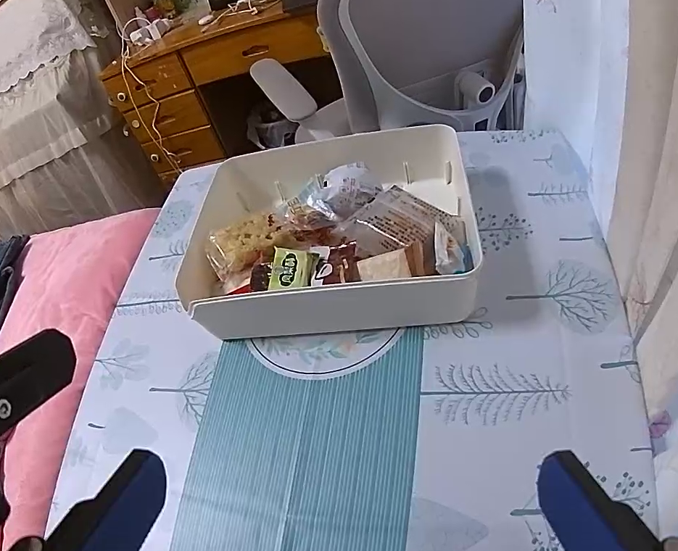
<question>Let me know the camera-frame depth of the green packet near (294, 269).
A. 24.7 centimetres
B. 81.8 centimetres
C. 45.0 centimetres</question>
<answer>C</answer>
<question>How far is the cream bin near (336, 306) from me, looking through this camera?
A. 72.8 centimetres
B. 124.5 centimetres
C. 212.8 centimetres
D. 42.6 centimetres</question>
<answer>D</answer>
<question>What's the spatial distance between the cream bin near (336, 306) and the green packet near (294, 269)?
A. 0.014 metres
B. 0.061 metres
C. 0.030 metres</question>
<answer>B</answer>
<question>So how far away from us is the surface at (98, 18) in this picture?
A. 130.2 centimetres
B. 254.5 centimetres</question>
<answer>A</answer>
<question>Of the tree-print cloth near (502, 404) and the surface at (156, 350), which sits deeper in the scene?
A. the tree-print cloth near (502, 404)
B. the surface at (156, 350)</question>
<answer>B</answer>
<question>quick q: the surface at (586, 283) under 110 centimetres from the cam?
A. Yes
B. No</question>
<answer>A</answer>
